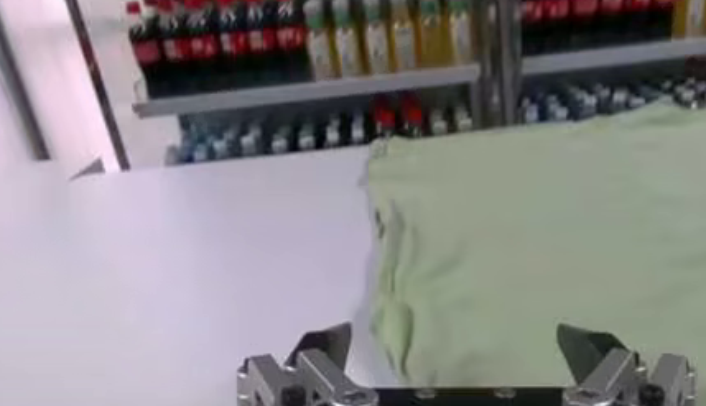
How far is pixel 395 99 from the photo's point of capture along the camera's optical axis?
5.261ft

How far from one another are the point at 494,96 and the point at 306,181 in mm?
891

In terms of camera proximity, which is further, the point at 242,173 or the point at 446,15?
the point at 446,15

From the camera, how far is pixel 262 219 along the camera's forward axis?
0.50 meters

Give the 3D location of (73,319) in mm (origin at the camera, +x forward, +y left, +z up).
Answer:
(397, 190, -80)

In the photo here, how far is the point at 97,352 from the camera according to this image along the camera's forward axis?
0.36 meters

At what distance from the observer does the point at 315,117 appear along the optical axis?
166.9 cm

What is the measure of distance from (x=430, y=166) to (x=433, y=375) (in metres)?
0.30

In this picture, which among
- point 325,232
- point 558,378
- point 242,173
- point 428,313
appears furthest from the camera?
point 242,173

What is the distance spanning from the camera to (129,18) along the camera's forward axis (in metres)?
1.41

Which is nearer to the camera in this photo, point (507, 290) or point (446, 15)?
point (507, 290)

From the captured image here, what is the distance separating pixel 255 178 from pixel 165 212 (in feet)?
0.33

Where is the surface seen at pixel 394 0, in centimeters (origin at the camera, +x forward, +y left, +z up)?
(136.2, -10.6, 50.7)

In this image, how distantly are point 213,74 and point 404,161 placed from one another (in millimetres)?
1001

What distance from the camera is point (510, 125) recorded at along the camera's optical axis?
1.33 m

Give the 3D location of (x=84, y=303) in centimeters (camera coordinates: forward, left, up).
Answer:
(41.6, 19.1, -7.2)

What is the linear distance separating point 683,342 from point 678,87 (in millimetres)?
1434

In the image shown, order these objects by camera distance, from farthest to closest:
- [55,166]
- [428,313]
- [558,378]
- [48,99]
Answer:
[48,99] → [55,166] → [428,313] → [558,378]

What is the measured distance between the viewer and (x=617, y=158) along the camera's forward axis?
20.07 inches

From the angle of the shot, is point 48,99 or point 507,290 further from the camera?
point 48,99

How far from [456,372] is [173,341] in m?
0.18

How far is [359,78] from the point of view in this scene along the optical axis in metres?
1.40

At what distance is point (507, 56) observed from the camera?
127.3 cm
